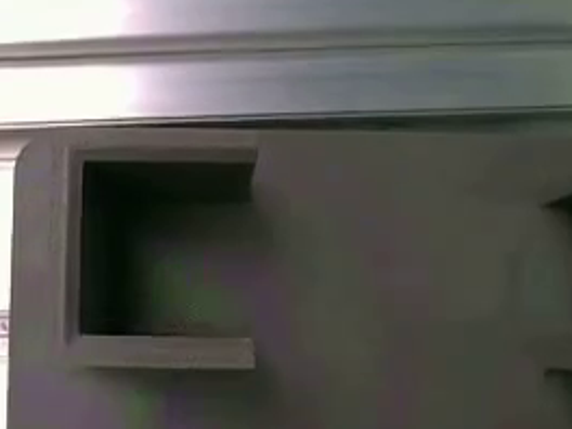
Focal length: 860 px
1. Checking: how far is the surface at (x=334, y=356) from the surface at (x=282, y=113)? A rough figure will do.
0.05 m.
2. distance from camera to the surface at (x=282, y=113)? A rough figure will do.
0.19 m.
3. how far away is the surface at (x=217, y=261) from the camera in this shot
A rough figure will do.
0.18 m.
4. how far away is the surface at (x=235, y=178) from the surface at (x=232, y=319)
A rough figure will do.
0.04 m.
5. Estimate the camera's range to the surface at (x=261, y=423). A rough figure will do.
0.17 m.
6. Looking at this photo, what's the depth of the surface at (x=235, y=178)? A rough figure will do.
0.15 m.
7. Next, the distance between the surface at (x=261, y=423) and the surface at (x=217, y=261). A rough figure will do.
0.03 m.
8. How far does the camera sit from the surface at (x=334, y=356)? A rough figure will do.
0.18 m.
